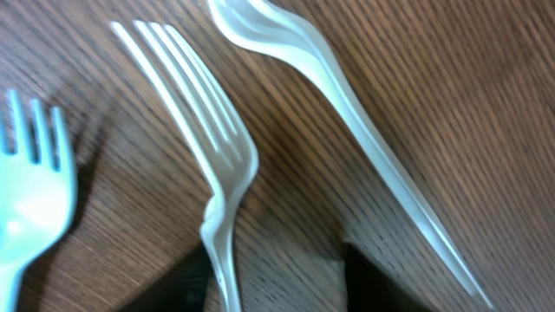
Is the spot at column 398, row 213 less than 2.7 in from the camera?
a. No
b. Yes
a
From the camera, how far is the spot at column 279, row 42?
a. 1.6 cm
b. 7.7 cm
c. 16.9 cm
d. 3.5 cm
b
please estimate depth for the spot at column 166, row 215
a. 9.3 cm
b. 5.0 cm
a
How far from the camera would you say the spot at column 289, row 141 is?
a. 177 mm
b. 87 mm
b
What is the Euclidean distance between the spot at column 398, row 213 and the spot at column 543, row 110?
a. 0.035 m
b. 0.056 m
b
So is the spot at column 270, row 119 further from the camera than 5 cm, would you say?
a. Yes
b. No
a
